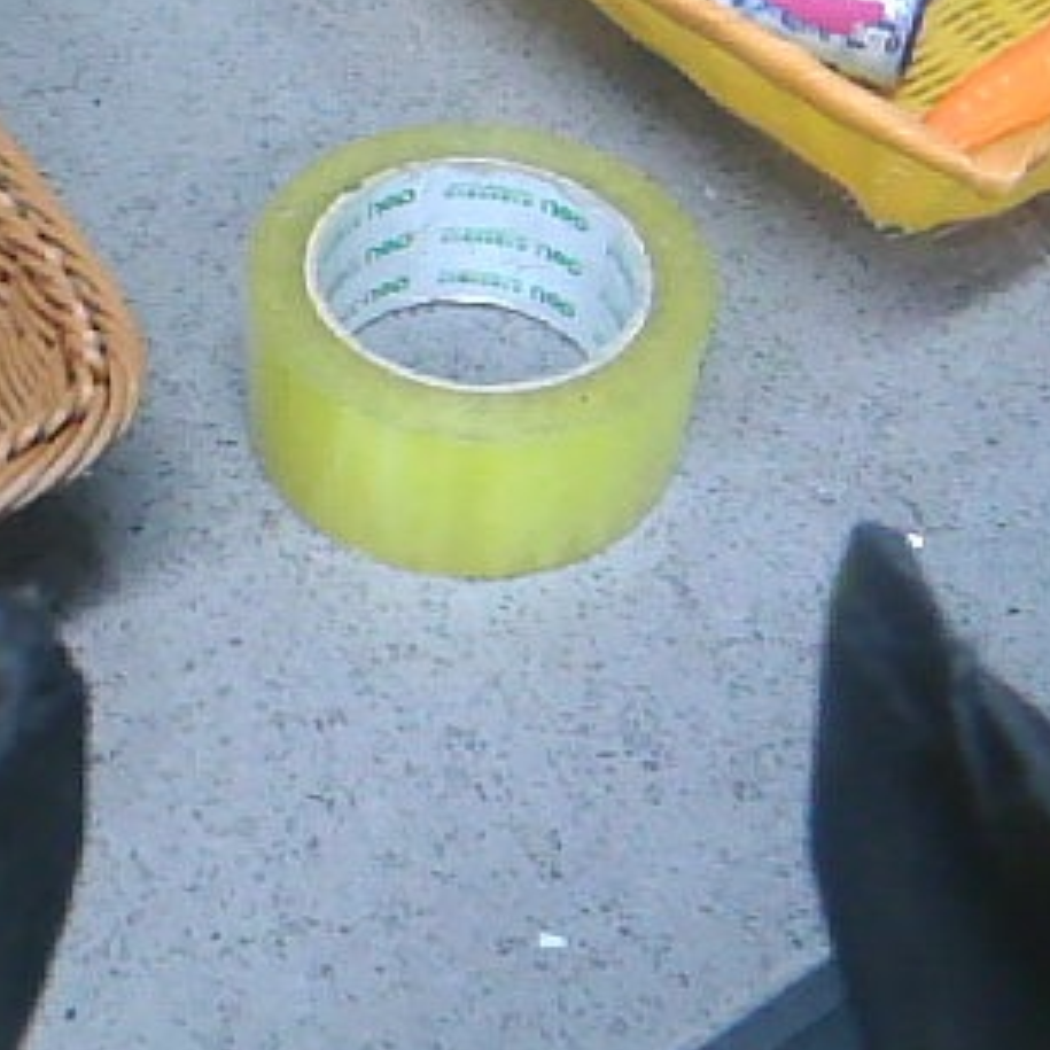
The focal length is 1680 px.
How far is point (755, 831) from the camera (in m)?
0.350
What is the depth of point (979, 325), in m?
0.463
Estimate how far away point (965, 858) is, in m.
0.097
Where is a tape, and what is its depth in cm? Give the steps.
Location: (442, 473)
Edges: (252, 339), (699, 364)
Size in the image = √((699 − 252)² + (364 − 339)²) = 448 px
Physical size ≈ 10.0 cm
Depth = focal length × physical size / size in the image = 1680 × 10.0 / 448 = 37.5 cm
